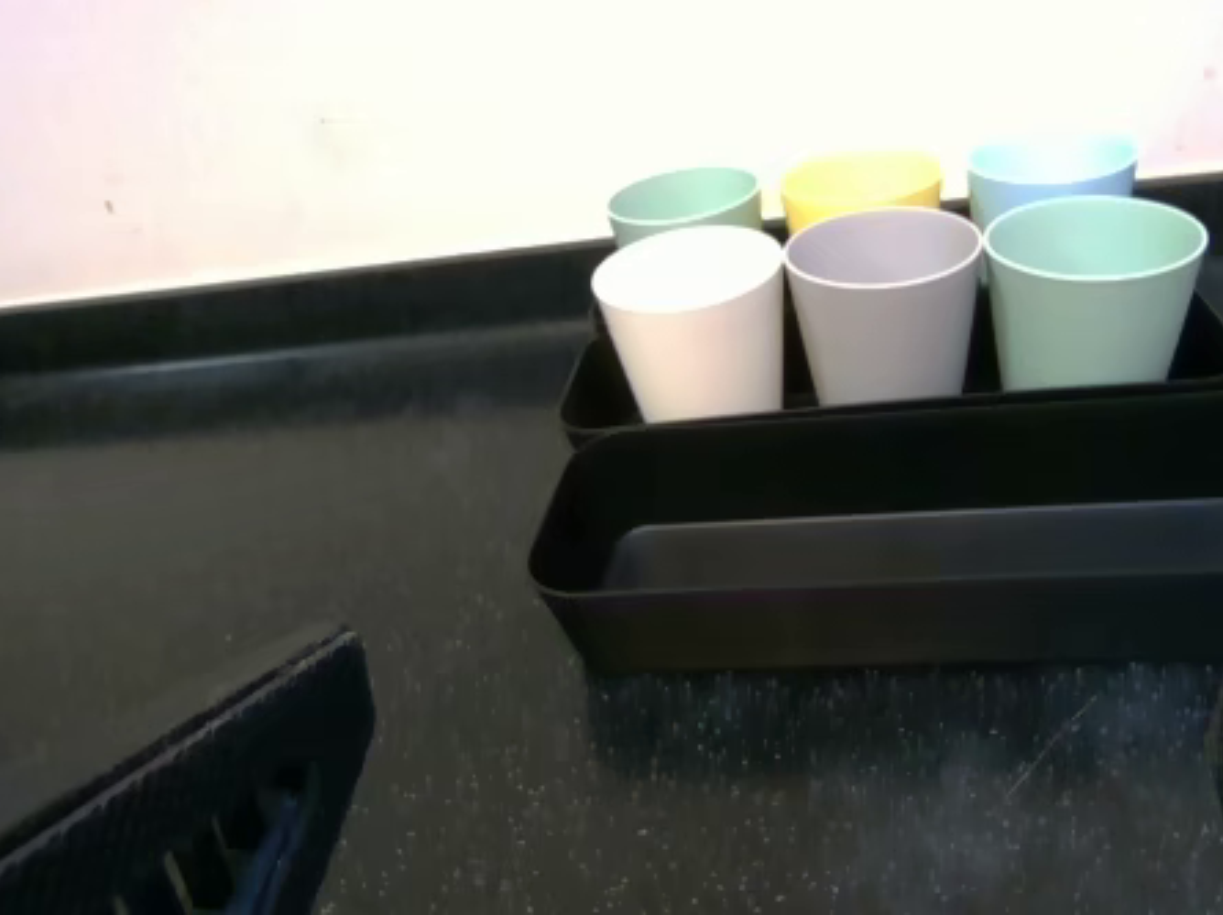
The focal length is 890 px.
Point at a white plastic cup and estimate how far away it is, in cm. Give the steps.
Position in the image: (688, 355)
Opposite edges: (610, 331), (782, 313)
Apparent size = sqrt((782 - 610)**2 + (331 - 313)**2) = 173 px
Physical size ~ 7.0 cm
Distance = focal length * physical size / apparent size = 890 * 7.0 / 173 = 36.0 cm
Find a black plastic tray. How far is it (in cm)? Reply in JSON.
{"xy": [1152, 528], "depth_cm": 32.6}
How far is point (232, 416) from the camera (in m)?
0.506
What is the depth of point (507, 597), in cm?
34.5
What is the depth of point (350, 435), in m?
0.468
